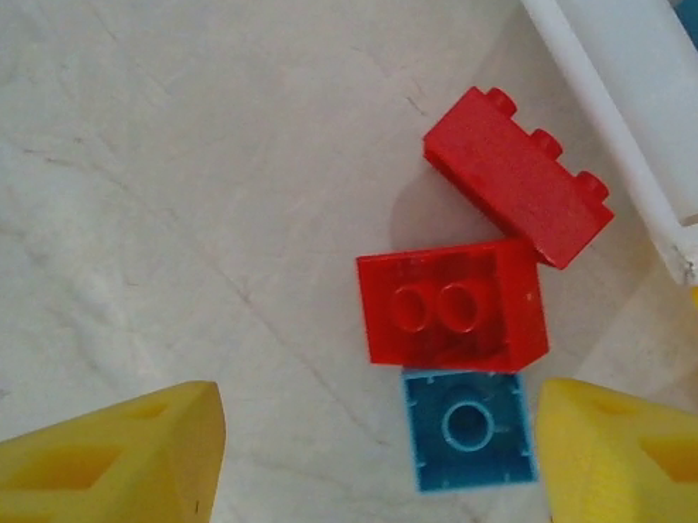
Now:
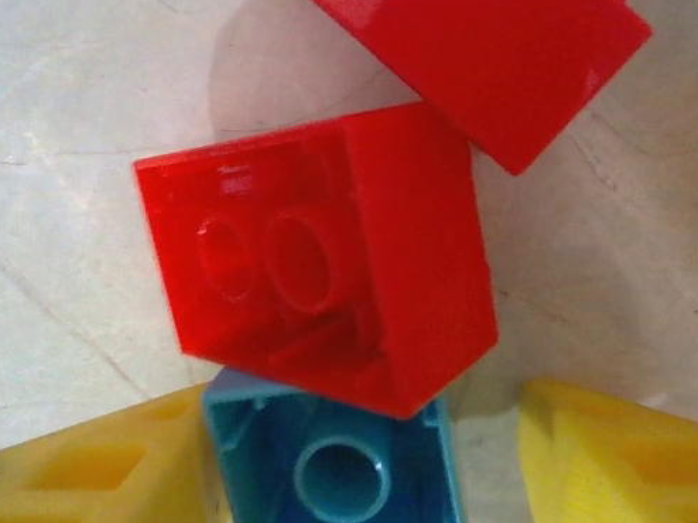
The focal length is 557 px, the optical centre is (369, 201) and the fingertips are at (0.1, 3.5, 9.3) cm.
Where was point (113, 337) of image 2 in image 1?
[320, 357]
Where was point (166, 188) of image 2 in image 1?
[375, 272]
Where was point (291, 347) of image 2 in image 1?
[449, 350]
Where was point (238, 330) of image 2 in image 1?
[407, 348]
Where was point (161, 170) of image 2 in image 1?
[374, 263]
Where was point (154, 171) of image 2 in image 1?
[369, 263]
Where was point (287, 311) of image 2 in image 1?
[442, 334]
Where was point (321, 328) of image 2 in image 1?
[464, 341]
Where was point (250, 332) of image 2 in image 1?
[415, 349]
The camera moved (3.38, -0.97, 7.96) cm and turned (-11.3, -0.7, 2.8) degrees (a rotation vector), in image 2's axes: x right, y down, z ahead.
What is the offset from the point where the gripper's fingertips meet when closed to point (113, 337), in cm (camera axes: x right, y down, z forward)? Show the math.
In image 1: (320, 357)
Lens distortion: small
Without the rotation = (320, 357) rotated by (11.3, 0.7, -2.8) degrees = (333, 245)
Disparity in x = 333 - 113 = 220 px
Pixels from centre = 333 - 369 = -36 px
Depth = (focal length · move right - pixels from centre · move ahead) / disparity = (557 · 3.38 - (-36) · 7.96) / 220 = (1882.66 - (-286.56)) / 220 = 2169.22 / 220 = 9.9 cm
Right of the camera = (x - centre x) · depth / focal length = (113 - 369) · 9.9 / 557 = -4.6 cm
Down from the camera = (y - centre y) · depth / focal length = (337 - 201) · 9.9 / 557 = 2.4 cm
From the fingertips = (right, down, depth) - fingertips = (-4.6, 2.4, 9.9) - (0.1, 3.5, 9.3) = (-4.7, -1.1, 0.6) cm
Between the fingers? maybe
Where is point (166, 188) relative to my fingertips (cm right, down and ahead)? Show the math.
In image 1: (375, 272)
Lens distortion: small
Without the rotation = (375, 272) rotated by (11.3, 0.7, -2.8) degrees = (383, 161)
Disparity in x = 383 - 166 = 217 px
Pixels from centre = 383 - 369 = 14 px
Depth = (focal length · move right - pixels from centre · move ahead) / disparity = (557 · 3.38 - 14 · 7.96) / 217 = (1882.66 - 111.44) / 217 = 1771.22 / 217 = 8.2 cm
Right of the camera = (x - centre x) · depth / focal length = (166 - 369) · 8.2 / 557 = -3.0 cm
Down from the camera = (y - centre y) · depth / focal length = (188 - 201) · 8.2 / 557 = -0.2 cm
From the fingertips = (right, down, depth) - fingertips = (-3.0, -0.2, 8.2) - (0.1, 3.5, 9.3) = (-3.1, -3.7, -1.1) cm
Between the fingers? no
